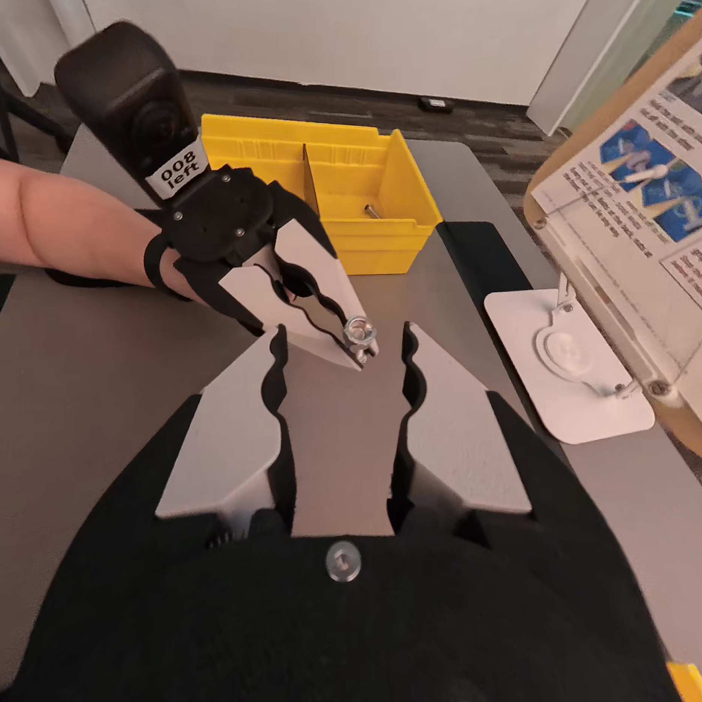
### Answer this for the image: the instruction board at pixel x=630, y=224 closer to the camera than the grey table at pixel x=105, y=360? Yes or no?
yes

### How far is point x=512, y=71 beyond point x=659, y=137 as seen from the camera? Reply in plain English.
It's 227.0 centimetres deeper.

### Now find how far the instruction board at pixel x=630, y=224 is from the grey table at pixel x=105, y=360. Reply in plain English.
Roughly 52.8 centimetres in a straight line.

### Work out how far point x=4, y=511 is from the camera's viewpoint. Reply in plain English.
Around 24.5 centimetres.

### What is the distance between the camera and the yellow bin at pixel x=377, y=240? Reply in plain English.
That's 37.7 centimetres.

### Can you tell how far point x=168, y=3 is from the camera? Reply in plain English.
181.2 centimetres, roughly.

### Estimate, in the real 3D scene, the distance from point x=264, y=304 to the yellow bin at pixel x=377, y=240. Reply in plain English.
About 23.9 centimetres apart.

